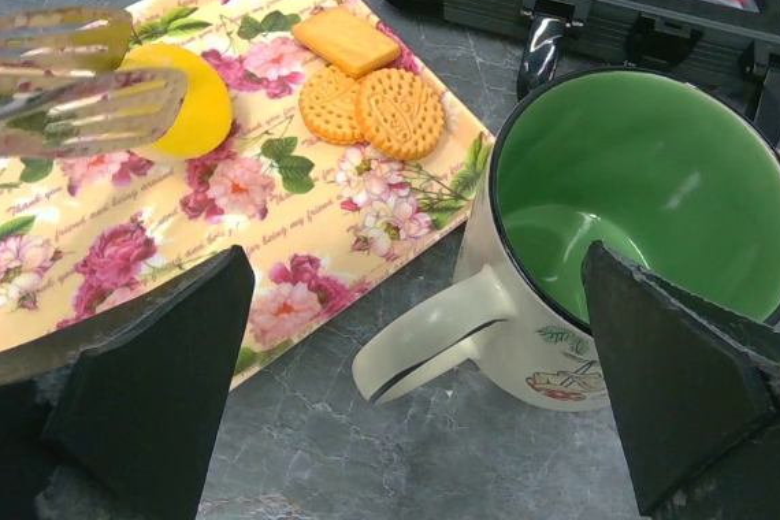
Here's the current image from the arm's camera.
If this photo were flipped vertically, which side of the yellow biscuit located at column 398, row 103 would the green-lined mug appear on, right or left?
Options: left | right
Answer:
right
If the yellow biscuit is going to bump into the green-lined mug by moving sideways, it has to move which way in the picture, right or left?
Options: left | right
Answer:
right
